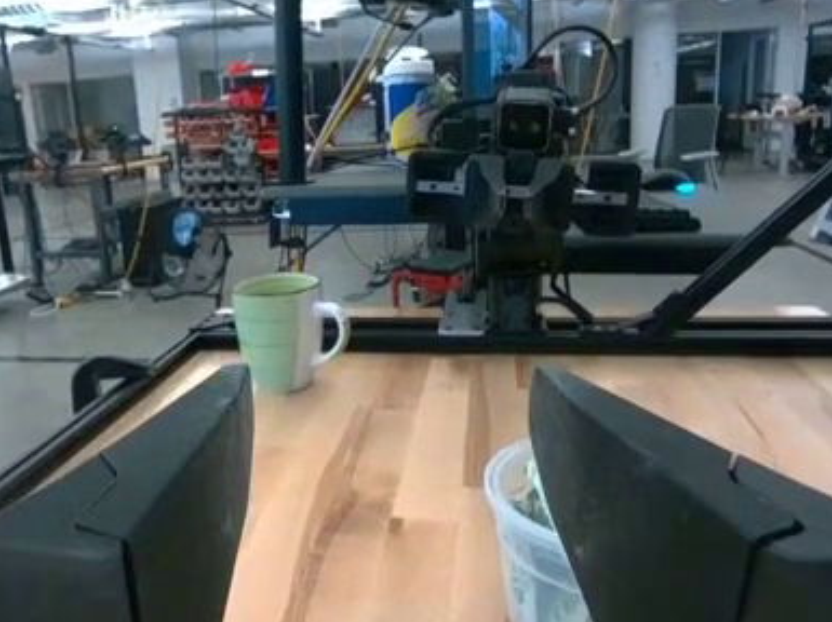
- Depth estimate for the container located at [547, 612], please. I need it in cm.
- Approx. 30.4 centimeters
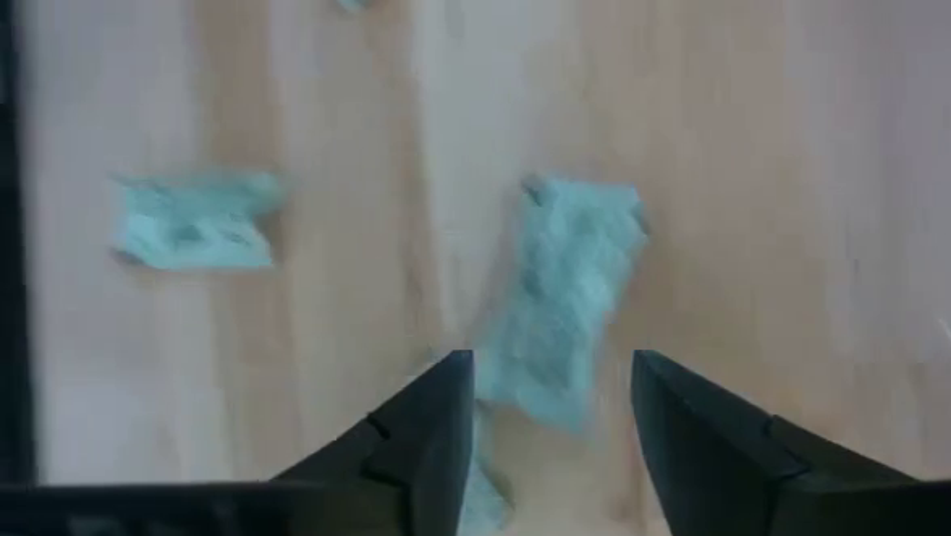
- Depth estimate for the pale green packet located at [188, 229], please. I need it in cm.
- Approx. 15.4 centimeters
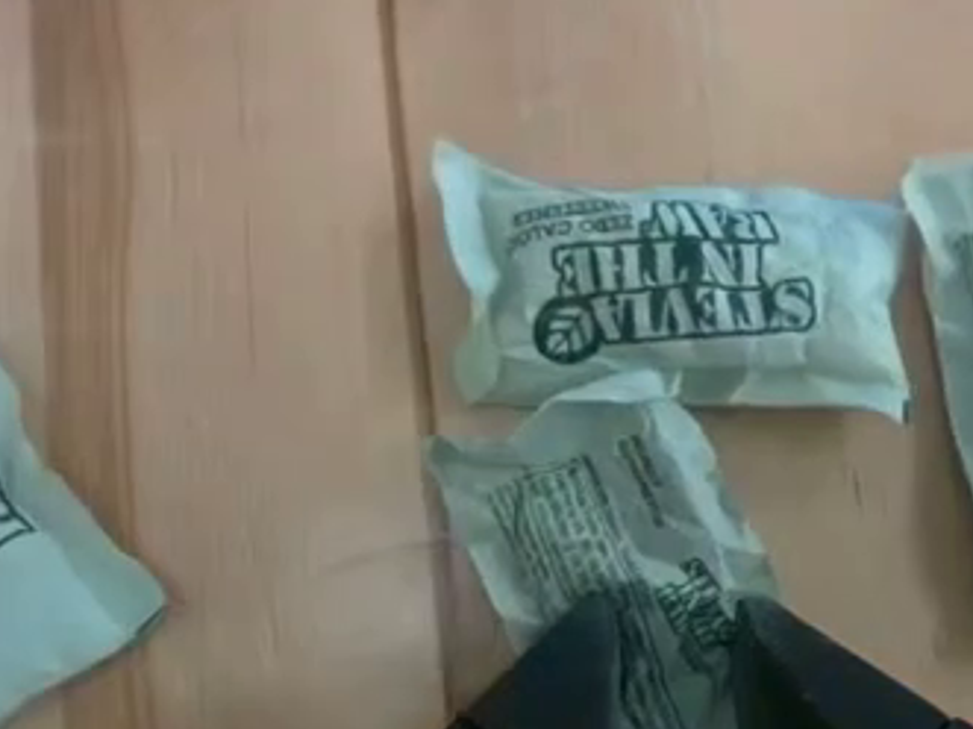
- Depth estimate for the pale green-and-white paper packet located at [592, 510], please. I need it in cm.
- Approx. 11.0 centimeters
